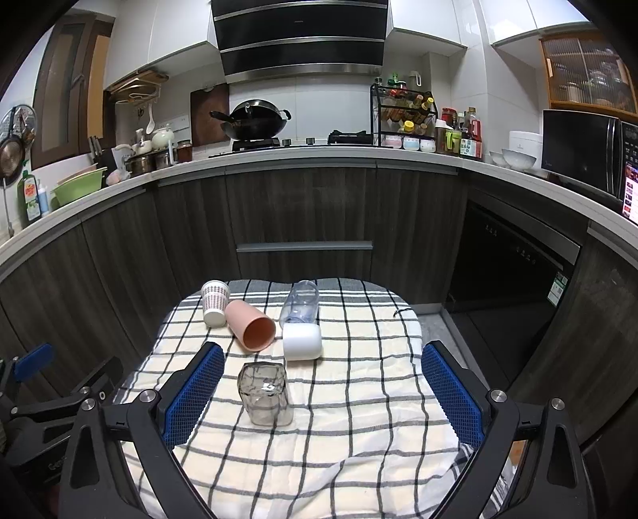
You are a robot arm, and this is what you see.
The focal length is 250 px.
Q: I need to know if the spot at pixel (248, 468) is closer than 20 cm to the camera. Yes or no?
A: No
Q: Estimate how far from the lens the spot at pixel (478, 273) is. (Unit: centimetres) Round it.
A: About 84 cm from the camera.
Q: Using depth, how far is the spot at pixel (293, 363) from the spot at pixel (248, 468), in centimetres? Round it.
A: Straight line: 21 cm.
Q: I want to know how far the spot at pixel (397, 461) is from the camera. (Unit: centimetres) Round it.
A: I'd say 25 cm.
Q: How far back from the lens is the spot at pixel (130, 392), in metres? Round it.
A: About 0.32 m from the camera.
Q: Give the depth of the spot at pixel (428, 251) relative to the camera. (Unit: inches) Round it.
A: It's roughly 41 in from the lens.
